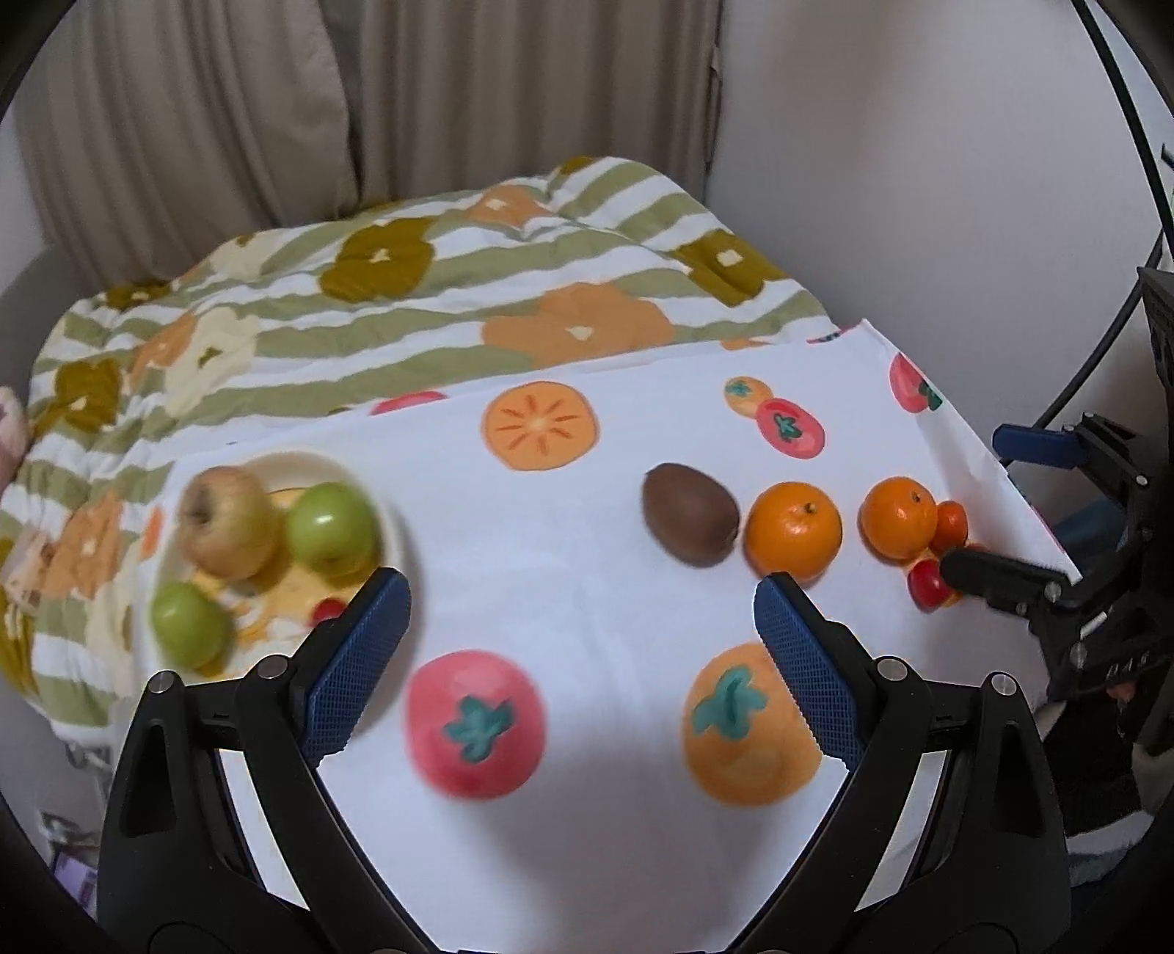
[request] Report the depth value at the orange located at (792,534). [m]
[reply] around 0.223m
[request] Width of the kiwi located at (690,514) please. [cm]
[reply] around 6.7cm
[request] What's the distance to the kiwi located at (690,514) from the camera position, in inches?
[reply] around 9.6in
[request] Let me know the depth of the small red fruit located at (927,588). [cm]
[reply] around 22.3cm
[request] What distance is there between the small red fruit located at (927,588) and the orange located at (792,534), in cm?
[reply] around 12.2cm
